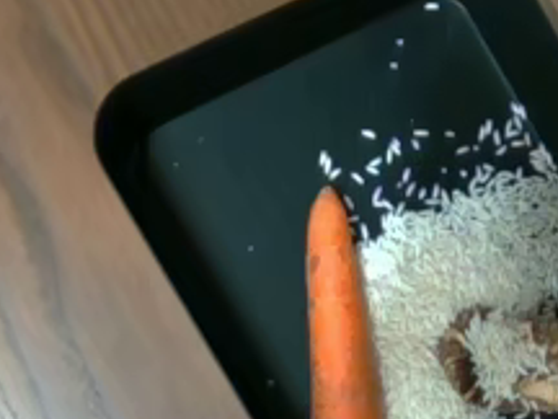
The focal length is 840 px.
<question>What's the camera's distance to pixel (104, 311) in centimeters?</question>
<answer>Approx. 34.4cm.</answer>
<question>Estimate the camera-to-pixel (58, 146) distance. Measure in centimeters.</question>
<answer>Approx. 35.4cm.</answer>
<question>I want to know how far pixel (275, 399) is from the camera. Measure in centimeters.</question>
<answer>Approx. 34.3cm.</answer>
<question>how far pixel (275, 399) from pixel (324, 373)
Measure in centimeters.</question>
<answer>Approx. 2.9cm.</answer>
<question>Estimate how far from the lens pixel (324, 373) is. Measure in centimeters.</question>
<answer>Approx. 32.6cm.</answer>
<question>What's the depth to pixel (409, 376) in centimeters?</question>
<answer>Approx. 34.3cm.</answer>
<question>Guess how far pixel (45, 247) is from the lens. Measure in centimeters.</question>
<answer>Approx. 34.6cm.</answer>
